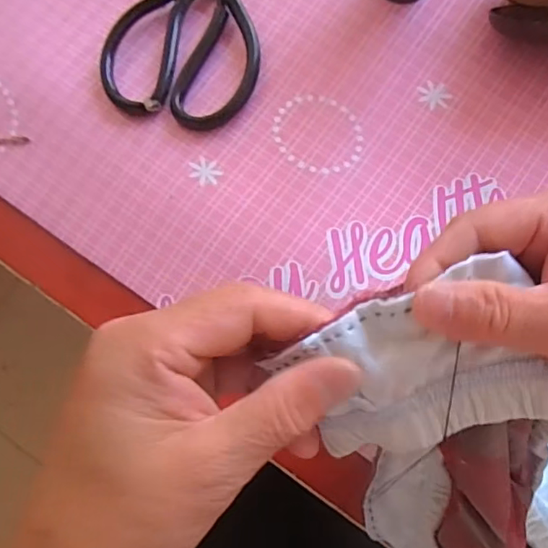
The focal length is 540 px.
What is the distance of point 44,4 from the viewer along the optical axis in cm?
46.3

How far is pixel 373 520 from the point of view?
29.8 cm

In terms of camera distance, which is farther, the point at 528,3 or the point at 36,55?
the point at 36,55

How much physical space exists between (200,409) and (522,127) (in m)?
0.288

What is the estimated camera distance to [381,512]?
0.973 ft

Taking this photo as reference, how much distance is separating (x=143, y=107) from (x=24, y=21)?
13.1 cm

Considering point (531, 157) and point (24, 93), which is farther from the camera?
point (24, 93)

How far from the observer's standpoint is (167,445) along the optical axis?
171 mm

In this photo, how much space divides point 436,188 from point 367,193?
45 mm

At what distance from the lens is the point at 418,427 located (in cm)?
18.7

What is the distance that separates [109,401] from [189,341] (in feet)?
0.095

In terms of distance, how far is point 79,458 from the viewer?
0.564 ft

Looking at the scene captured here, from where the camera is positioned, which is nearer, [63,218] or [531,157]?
[531,157]

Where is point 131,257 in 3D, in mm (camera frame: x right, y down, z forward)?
(-89, -8, 392)

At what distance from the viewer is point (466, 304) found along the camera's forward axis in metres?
0.167

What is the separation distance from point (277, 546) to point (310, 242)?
347mm

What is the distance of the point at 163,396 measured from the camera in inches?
6.87

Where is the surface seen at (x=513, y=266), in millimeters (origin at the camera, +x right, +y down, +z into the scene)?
(86, -3, 183)

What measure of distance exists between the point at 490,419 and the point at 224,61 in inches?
12.66

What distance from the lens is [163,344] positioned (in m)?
0.176

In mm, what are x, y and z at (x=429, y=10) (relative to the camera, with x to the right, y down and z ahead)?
(112, -181, 380)
